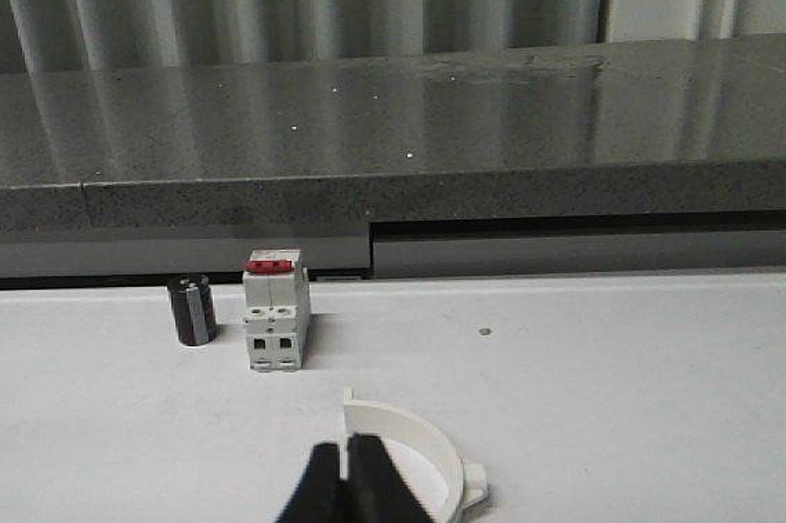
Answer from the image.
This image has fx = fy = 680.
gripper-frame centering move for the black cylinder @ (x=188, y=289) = left by 11.4 cm, then down by 8.8 cm
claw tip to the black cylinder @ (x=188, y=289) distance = 38.9 cm
